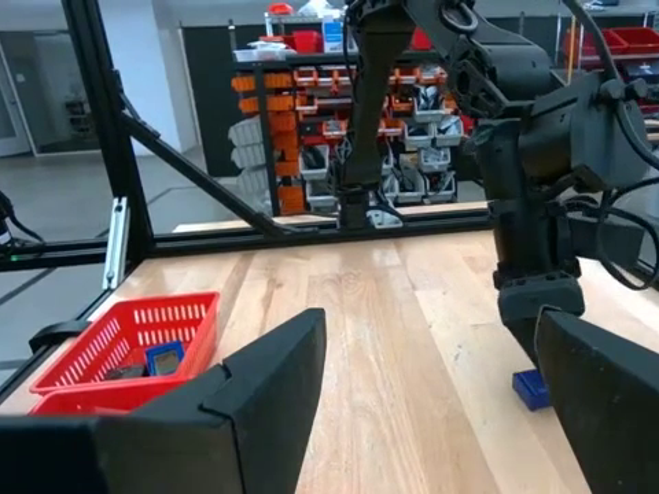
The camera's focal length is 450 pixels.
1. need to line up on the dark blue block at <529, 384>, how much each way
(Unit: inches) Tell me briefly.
4.4 in right and 7.4 in down to line up with the dark blue block at <529, 384>.
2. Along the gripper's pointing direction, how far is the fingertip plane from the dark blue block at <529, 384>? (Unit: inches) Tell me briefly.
8.7 in along the approach axis.
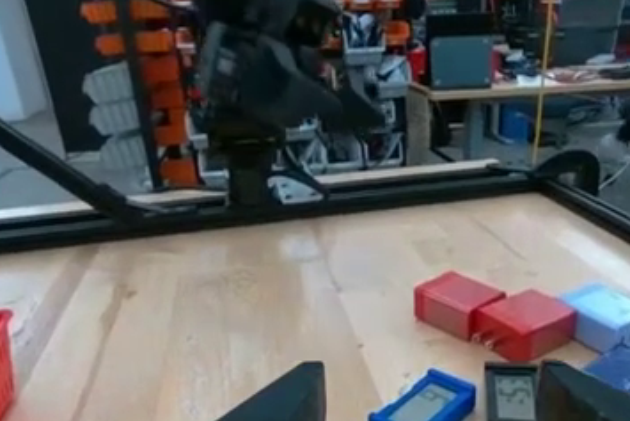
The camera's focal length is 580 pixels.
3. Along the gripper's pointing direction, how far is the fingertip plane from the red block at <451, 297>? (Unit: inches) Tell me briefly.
12.0 in along the approach axis.
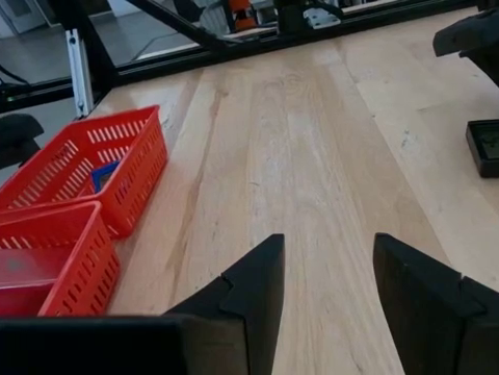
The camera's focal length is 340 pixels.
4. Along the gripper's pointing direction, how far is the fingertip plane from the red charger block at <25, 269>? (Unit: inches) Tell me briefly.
3.3 in along the approach axis.
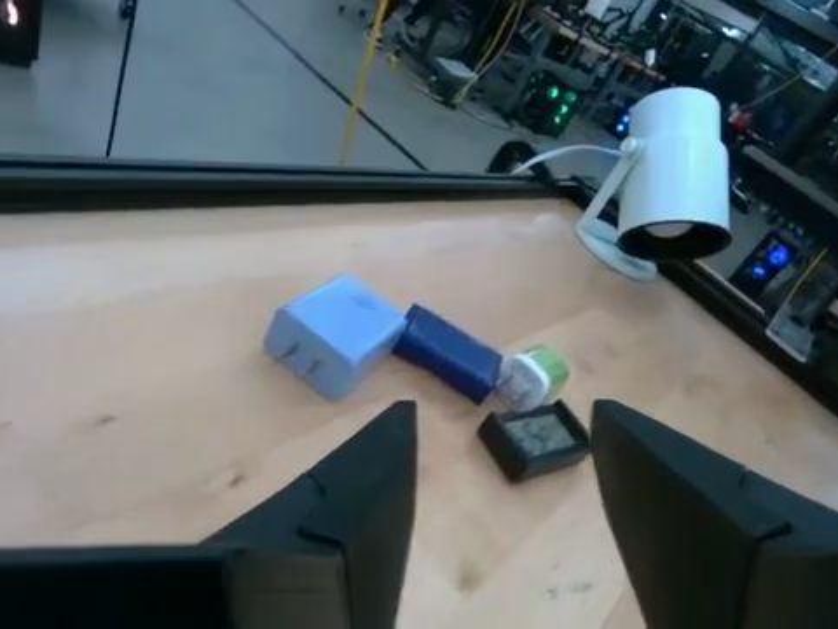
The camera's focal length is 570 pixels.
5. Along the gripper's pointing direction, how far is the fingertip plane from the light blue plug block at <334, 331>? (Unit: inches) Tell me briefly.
5.9 in along the approach axis.
